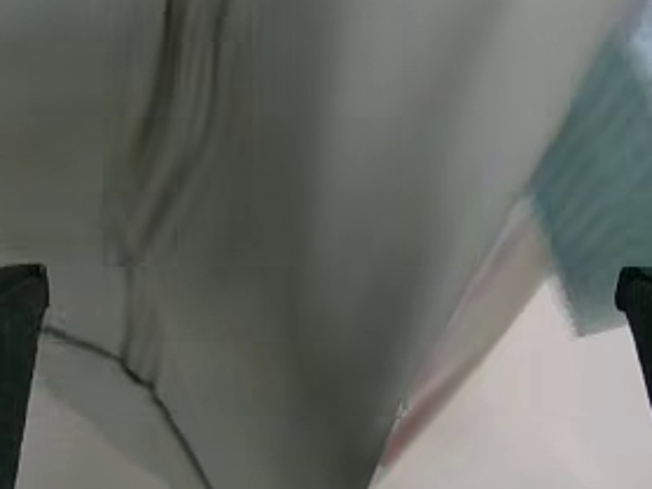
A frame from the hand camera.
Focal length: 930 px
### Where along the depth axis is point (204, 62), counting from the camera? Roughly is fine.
82 mm.

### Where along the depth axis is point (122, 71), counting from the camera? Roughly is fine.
86 mm.

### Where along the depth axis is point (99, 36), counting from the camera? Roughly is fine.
85 mm.

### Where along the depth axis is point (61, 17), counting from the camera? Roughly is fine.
85 mm.

